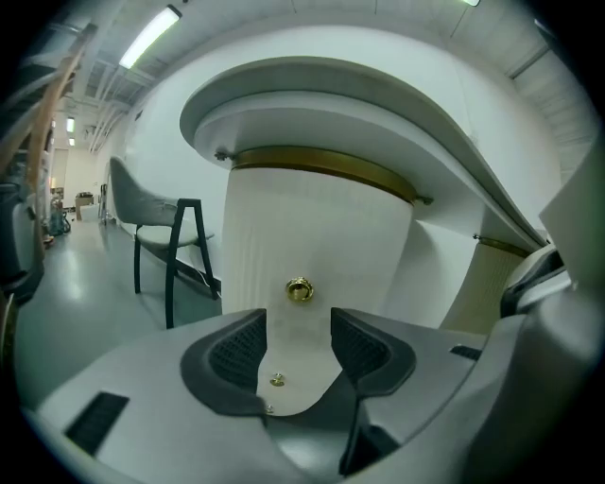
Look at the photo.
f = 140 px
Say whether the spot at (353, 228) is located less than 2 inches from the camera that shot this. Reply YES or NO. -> NO
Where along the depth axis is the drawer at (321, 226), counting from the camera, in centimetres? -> 13.9 centimetres
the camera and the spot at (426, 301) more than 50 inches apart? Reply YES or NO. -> NO
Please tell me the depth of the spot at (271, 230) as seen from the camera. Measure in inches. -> 5.8 inches
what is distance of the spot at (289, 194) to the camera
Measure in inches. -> 5.4 inches
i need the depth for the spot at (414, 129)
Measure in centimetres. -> 7.6 centimetres
